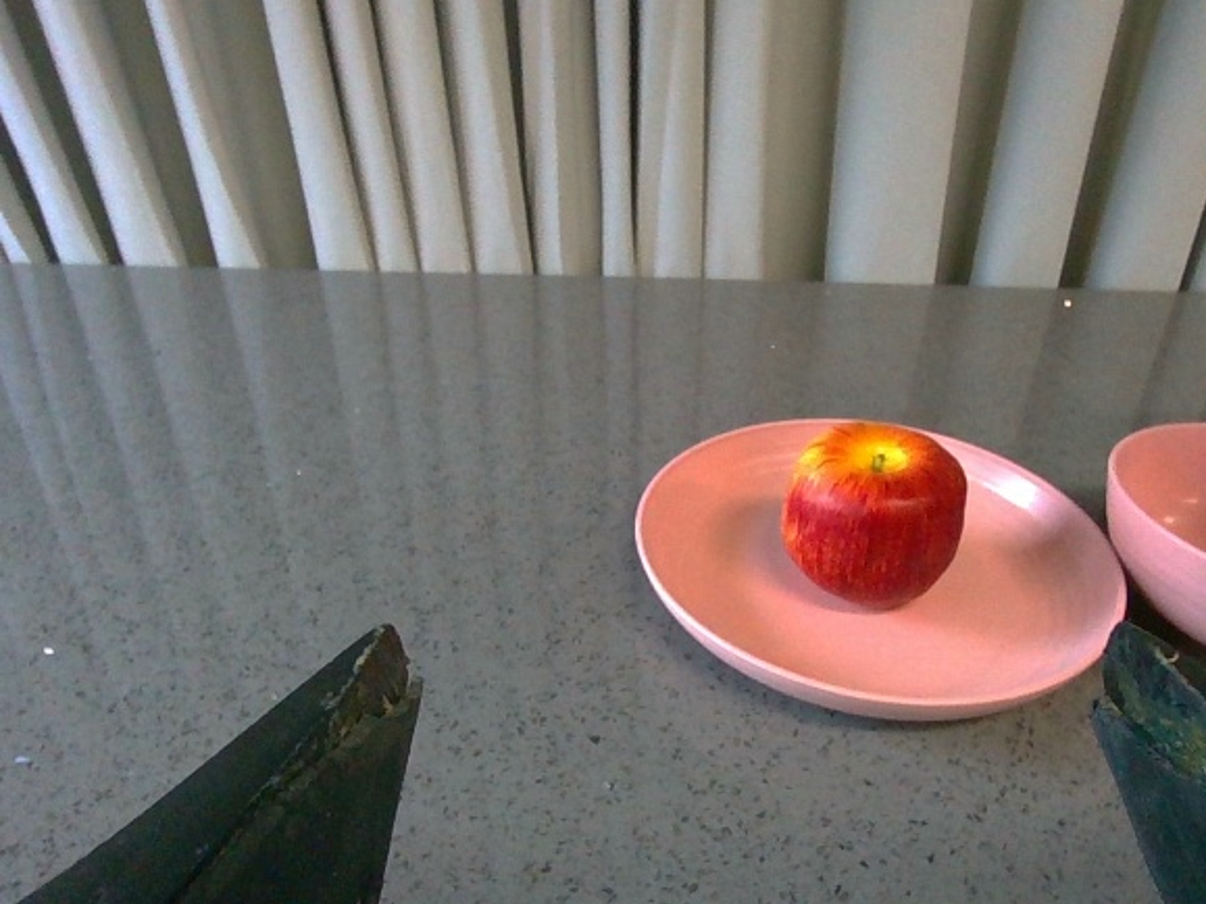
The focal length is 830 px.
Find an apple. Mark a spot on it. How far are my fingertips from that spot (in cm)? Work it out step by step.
Where the fingertips would meet: pixel (738, 637), depth ≈ 10.2 cm
Apple: pixel (875, 515), depth ≈ 30.0 cm
Ahead = object depth − fingertip depth = 30.0 − 10.2 = 19.8 cm
Right of the fingertips ≈ 6.7 cm
Down from the fingertips ≈ -0.2 cm
Straight-line distance = √(ahead² + right² + down²) = √(19.8² + 6.7² + (-0.2)²) = 20.9 cm
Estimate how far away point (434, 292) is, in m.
0.69
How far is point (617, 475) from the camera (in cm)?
43.2
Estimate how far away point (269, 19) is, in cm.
62.3
